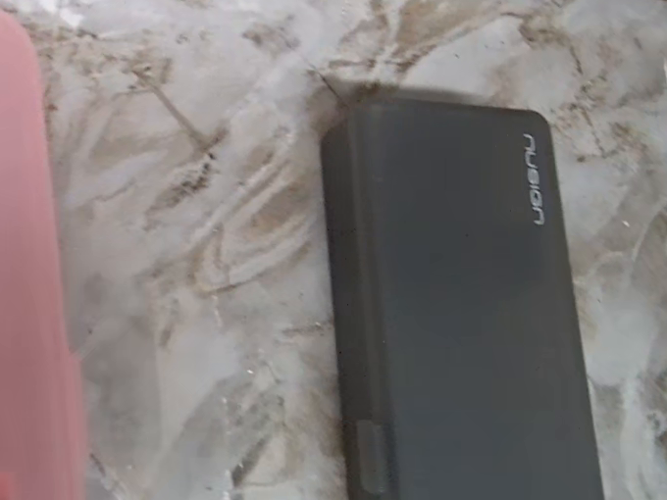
In this image, the depth of the spot at [376, 317] is roughly 8 inches.
Along the camera's viewing axis, the spot at [422, 361] is 8 inches out.
The estimated depth of the spot at [499, 226] from the camera is 9 inches.
The spot at [221, 123] is at a depth of 8 inches.
The camera is separated from the spot at [355, 321] by 8 inches.
From where the picture was taken, the spot at [184, 313] is about 8 inches away.
